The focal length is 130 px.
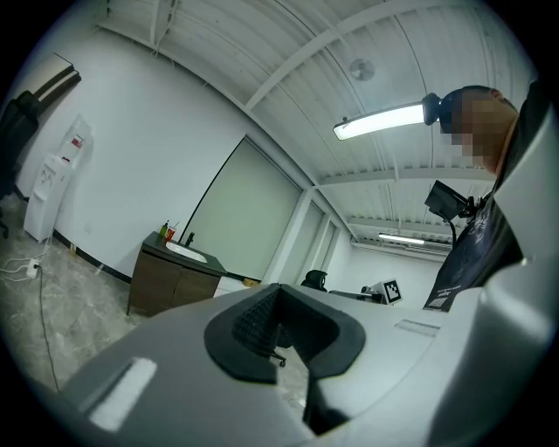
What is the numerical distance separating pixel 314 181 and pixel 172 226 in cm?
250.2

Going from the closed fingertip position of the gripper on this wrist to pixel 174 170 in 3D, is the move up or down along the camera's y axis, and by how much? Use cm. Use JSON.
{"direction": "up", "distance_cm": 63.9}

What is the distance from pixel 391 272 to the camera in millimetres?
3318

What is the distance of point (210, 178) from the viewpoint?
1526mm

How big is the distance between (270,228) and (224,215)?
0.873m

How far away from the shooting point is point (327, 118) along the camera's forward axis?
143.2 centimetres

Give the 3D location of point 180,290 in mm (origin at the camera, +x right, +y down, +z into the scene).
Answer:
(-885, 627, 954)

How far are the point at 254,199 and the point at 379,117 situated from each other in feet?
6.379

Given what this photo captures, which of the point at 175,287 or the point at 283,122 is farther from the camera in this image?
the point at 283,122

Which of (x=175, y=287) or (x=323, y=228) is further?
(x=323, y=228)

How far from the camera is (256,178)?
211.4cm

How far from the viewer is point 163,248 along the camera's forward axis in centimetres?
89.0

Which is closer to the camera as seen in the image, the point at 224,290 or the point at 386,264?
the point at 224,290

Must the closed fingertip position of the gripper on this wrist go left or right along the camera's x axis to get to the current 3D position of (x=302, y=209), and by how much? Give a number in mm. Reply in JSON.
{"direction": "right", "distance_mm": 499}

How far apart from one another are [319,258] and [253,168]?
285.0cm

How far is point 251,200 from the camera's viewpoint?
6.844 feet

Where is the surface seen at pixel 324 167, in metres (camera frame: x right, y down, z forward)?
(0.890, -1.041, 2.349)

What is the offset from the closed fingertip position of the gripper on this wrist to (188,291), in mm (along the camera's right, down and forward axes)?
(-839, 595, 889)

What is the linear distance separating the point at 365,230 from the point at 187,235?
15.495ft

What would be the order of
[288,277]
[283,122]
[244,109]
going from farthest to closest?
[288,277] > [283,122] > [244,109]

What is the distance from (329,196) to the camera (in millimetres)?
2951

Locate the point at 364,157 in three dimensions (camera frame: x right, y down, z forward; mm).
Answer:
(1353, -999, 1728)

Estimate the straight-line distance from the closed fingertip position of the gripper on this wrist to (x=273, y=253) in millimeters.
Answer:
2429

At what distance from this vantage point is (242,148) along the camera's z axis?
190.1cm

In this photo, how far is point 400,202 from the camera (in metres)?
2.067

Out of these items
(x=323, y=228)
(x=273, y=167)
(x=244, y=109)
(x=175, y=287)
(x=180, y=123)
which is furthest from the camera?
(x=323, y=228)

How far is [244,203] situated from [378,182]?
7.198 feet
